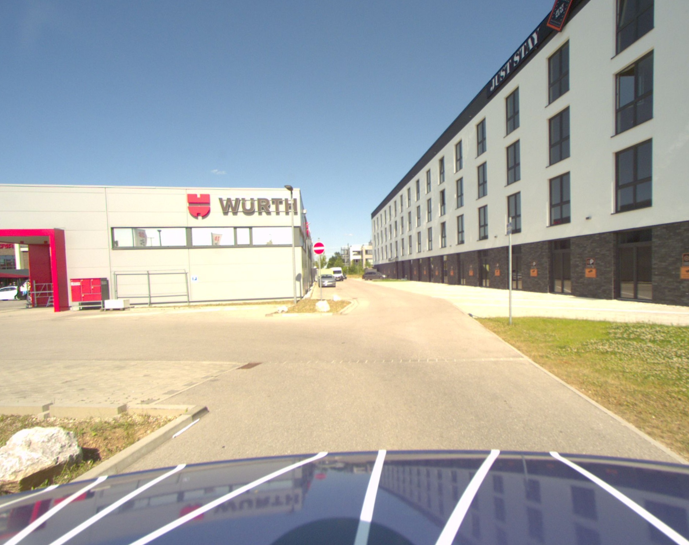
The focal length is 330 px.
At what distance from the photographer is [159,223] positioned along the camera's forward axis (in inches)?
790

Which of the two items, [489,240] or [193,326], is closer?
[193,326]

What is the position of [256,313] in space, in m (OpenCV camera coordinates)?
(-3.78, 1.84, 15.28)

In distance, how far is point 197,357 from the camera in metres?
8.16

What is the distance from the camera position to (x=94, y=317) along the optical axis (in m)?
17.1

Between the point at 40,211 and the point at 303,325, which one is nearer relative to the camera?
the point at 303,325

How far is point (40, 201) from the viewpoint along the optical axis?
19.7 metres

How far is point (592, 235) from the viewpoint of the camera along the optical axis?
13786 millimetres

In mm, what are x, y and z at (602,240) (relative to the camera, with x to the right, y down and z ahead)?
(11178, -1377, 13252)

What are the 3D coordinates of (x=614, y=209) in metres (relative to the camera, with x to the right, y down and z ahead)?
(11.25, -2.63, 12.72)

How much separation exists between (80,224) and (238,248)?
8087 mm

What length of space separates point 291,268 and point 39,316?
484 inches

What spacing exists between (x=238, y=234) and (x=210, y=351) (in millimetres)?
13029

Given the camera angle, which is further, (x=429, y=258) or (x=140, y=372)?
(x=429, y=258)

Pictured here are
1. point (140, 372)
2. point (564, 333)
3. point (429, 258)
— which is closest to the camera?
point (140, 372)

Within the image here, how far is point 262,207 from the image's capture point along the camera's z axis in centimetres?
2029

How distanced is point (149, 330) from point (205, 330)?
2.14m

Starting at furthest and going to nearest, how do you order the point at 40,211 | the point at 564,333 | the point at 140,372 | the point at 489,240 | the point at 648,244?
the point at 489,240 → the point at 40,211 → the point at 648,244 → the point at 564,333 → the point at 140,372

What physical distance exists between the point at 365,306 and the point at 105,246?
14.7 metres

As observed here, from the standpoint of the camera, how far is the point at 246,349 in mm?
8638

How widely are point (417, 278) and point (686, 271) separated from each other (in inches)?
1266

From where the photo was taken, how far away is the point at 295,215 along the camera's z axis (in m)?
20.5

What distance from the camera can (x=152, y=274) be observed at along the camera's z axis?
2007cm
